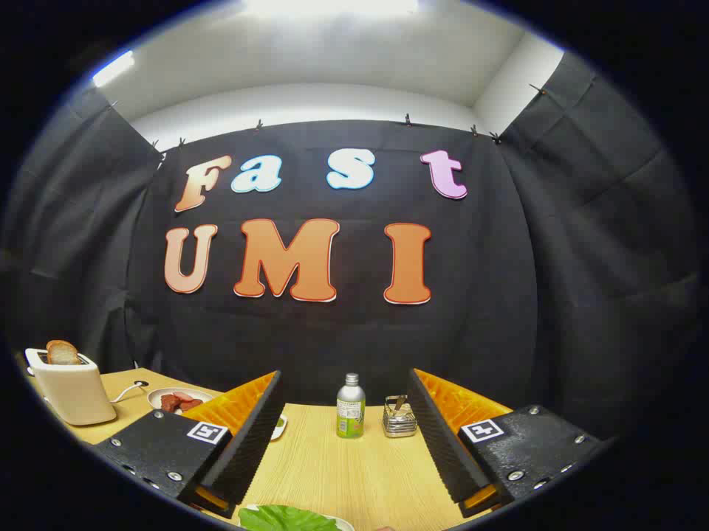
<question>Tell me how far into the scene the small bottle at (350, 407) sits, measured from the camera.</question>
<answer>0.402 m</answer>
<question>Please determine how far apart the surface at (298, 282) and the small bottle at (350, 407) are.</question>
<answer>0.505 m</answer>
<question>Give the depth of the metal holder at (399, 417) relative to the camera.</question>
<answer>0.402 m</answer>
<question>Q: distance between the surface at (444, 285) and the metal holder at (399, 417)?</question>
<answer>0.526 m</answer>
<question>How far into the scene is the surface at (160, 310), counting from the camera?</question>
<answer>0.813 m</answer>
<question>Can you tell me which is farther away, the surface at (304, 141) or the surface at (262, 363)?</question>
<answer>the surface at (304, 141)</answer>
